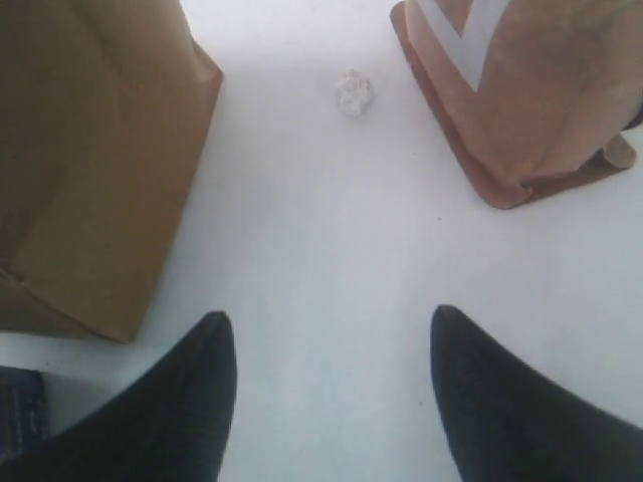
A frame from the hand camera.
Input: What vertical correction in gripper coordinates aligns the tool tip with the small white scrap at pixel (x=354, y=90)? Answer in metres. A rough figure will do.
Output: For the arm to point straight at the small white scrap at pixel (x=354, y=90), its up/down shift in the gripper's frame is 0.05 m up.
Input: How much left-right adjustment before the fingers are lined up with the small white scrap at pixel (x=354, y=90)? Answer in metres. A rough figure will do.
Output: For the small white scrap at pixel (x=354, y=90): 0.02 m right.
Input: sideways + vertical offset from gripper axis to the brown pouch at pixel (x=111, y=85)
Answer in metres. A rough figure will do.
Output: The sideways and vertical offset from the gripper's axis to the brown pouch at pixel (x=111, y=85) is 0.07 m left and 0.05 m up.
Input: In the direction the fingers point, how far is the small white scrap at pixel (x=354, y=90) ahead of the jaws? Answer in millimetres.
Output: 146 mm forward.
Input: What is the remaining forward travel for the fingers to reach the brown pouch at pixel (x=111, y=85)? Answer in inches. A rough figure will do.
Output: Estimated 3 in.
